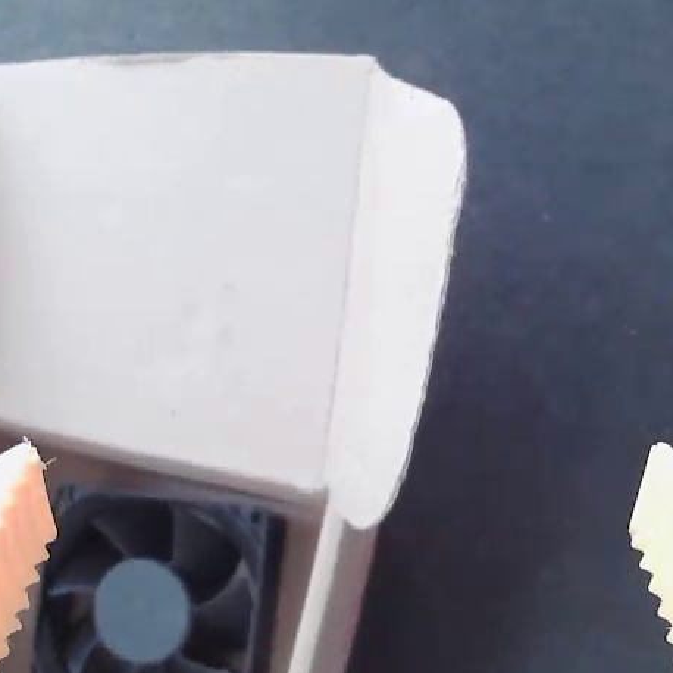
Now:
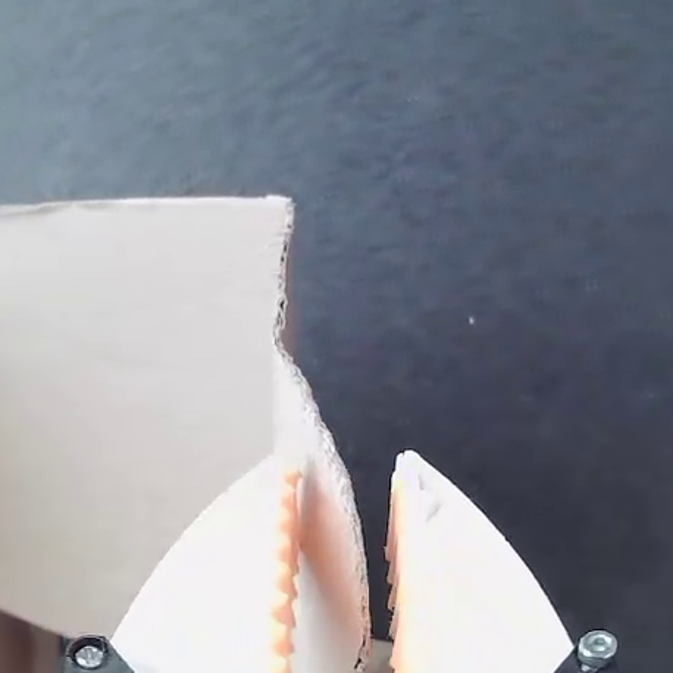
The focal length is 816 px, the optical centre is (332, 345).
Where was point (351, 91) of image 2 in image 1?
hidden
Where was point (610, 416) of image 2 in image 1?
[561, 321]
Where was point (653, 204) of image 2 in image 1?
[597, 164]
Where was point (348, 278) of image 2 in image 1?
hidden
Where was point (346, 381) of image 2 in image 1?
hidden
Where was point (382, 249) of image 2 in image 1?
hidden
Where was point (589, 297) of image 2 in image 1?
[544, 229]
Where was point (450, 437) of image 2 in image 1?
hidden
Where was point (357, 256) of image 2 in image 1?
hidden
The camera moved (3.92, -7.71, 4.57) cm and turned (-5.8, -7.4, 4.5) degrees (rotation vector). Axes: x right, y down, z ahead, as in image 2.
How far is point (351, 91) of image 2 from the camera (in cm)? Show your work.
Match in image 1: hidden, so can't triangulate
Depth ≈ 32.3 cm
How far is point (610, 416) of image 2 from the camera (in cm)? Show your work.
Match in image 1: (561, 321)
Lens distortion: too large to triangulate
Depth ≈ 26.6 cm
